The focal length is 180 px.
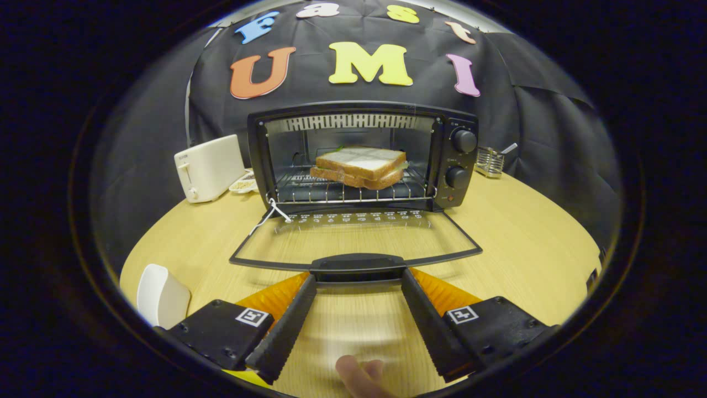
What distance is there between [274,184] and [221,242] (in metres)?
0.143

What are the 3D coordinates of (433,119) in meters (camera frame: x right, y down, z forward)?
(0.101, -0.133, 0.201)

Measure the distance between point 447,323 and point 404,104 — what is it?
9.69 inches

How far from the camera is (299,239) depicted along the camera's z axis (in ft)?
0.790

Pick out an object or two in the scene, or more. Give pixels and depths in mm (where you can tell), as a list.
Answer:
- small white dish (242, 185): 389 mm
- white pop-up toaster (209, 167): 306 mm
- wire holder (489, 161)

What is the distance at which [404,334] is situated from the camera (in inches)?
4.19

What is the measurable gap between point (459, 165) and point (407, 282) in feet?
0.672

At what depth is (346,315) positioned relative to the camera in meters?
0.129

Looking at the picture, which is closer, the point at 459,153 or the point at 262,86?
the point at 459,153

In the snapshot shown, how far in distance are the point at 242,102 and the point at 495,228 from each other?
89.0 centimetres

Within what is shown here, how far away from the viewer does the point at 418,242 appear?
222 mm

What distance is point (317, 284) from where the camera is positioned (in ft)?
0.459

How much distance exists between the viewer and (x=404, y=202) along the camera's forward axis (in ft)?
0.883

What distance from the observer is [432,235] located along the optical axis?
0.234 m

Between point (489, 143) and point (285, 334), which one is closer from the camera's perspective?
point (285, 334)

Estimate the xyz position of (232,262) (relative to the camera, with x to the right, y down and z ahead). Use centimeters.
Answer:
(-12.6, 6.5, 14.2)

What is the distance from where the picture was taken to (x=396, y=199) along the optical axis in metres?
0.262

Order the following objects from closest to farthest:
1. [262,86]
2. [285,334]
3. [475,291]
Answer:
1. [285,334]
2. [475,291]
3. [262,86]
